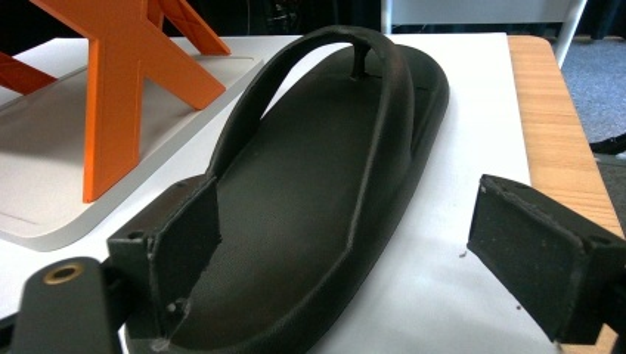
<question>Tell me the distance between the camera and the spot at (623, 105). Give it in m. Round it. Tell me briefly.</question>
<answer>The camera is 1.24 m from the spot at (623, 105).</answer>
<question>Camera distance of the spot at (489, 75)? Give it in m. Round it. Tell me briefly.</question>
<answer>I'd say 0.27 m.</answer>
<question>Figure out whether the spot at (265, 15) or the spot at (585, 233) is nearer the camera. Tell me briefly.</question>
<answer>The spot at (585, 233) is nearer.</answer>
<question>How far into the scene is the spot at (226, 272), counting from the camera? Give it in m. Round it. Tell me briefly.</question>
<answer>The depth is 0.14 m.</answer>
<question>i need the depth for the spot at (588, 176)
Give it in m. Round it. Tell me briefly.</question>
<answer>That's 0.20 m.</answer>
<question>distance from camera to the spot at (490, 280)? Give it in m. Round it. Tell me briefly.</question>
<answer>Maybe 0.13 m.</answer>
